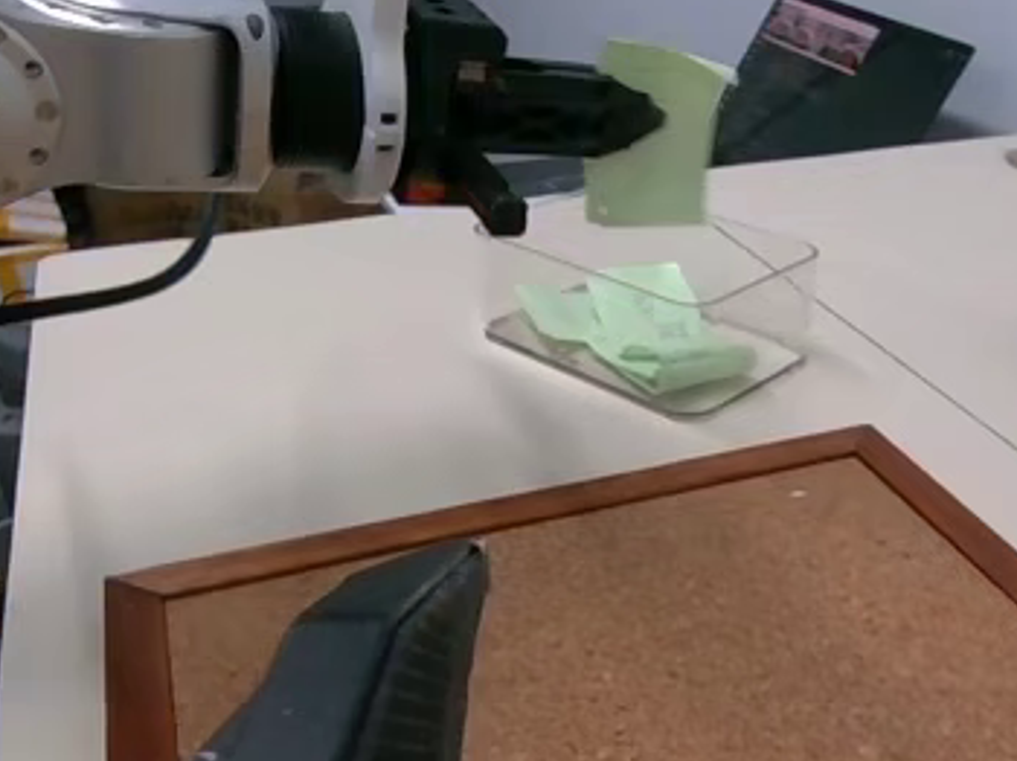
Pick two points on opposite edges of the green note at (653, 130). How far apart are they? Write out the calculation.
Real span ~ 6.2 cm
Edges: (634, 225), (670, 51)
Span in the image = sqrt((670 - 634)**2 + (225 - 51)**2) = 178 px
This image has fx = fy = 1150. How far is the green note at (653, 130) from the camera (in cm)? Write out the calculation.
Depth = focal length * real span / span in the image = 1150 * 6.2 / 178 = 40.1 cm
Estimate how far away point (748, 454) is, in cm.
45.8
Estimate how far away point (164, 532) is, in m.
0.427
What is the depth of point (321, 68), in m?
0.327
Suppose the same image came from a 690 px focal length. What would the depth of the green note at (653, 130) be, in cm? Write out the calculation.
Depth = focal length * real span / span in the image = 690 * 6.2 / 178 = 24.0 cm
